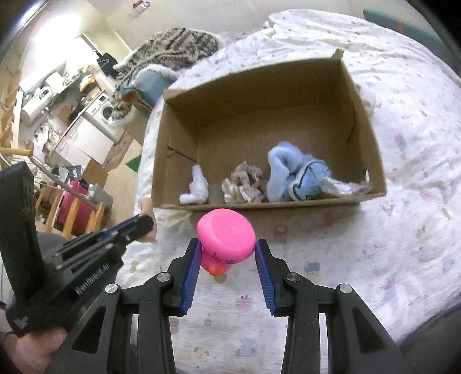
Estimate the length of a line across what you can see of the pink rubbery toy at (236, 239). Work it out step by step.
True span ~ 3.9 cm
Edge pixels: (200, 244), (256, 237)
Span in the image = sqrt((256 - 200)**2 + (244 - 237)**2) = 56 px
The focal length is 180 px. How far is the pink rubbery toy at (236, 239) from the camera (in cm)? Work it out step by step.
Depth = focal length * true span / span in the image = 180 * 3.9 / 56 = 12.5 cm
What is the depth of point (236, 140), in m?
0.303
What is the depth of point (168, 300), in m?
0.066
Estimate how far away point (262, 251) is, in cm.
10.2
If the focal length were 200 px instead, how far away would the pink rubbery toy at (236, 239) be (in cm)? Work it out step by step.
Depth = focal length * true span / span in the image = 200 * 3.9 / 56 = 13.9 cm
